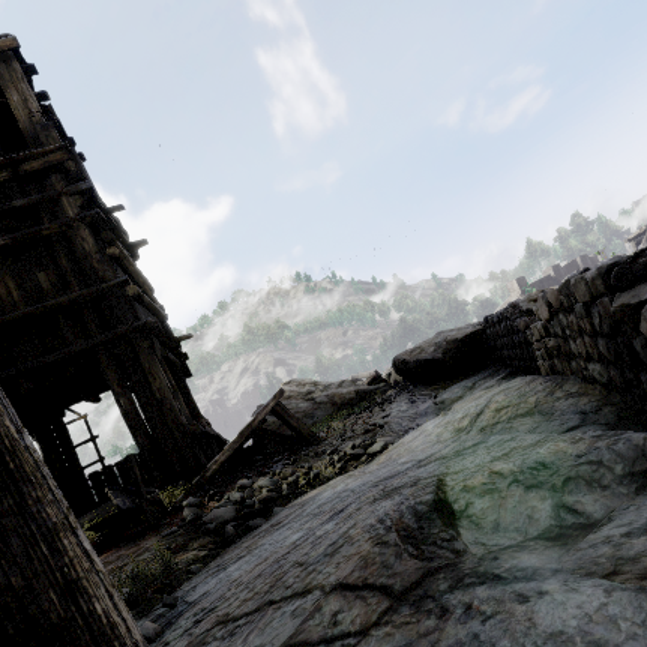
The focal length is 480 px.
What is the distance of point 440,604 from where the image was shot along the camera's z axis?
3.81 feet

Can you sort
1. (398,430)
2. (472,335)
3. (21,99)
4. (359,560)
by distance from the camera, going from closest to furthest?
(359,560), (398,430), (472,335), (21,99)

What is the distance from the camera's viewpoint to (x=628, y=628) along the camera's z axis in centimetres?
82

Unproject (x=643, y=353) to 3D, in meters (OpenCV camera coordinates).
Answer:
(1.42, 0.14, 2.02)

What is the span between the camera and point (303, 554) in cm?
202

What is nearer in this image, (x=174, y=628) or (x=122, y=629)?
(x=122, y=629)

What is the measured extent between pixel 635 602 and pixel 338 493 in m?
2.47

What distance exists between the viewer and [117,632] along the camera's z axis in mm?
935

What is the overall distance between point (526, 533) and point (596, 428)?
4.14ft

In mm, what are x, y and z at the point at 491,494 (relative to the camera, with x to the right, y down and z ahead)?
(662, 676, 1762)

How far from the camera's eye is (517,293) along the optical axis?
44105 millimetres

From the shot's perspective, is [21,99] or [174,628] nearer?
[174,628]

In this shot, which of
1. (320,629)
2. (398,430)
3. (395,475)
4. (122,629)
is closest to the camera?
(122,629)

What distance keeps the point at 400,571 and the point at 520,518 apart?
0.50 m

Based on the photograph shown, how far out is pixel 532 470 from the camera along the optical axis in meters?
1.82

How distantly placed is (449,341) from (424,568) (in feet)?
24.1

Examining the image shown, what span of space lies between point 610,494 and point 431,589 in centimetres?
74

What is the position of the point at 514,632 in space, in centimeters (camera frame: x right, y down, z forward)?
(41, 66, 92)

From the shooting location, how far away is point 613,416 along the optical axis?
2544 mm

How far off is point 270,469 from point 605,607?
201 inches

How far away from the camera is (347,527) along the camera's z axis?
203 centimetres

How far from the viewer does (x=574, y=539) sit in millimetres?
1378

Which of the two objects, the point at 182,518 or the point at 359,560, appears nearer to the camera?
the point at 359,560
